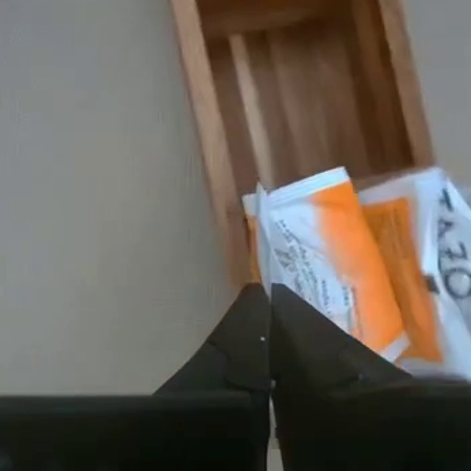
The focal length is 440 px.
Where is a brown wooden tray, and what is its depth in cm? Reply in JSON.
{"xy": [296, 44], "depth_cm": 19.0}
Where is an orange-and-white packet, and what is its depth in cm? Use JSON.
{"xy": [316, 248], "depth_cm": 13.7}
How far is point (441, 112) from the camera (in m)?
0.20
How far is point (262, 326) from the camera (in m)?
0.08
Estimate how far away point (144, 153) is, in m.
0.20
